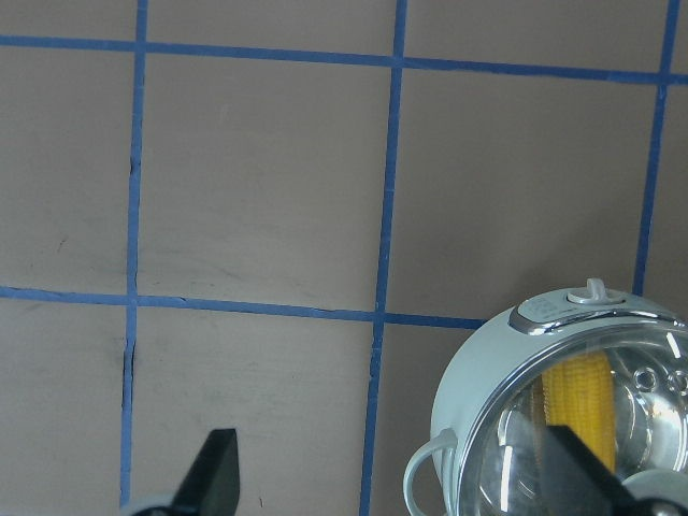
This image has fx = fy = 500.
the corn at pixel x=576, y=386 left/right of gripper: Right.
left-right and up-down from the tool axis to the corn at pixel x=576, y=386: Right 165 mm, down 63 mm.
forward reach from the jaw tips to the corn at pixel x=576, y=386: 217 mm.
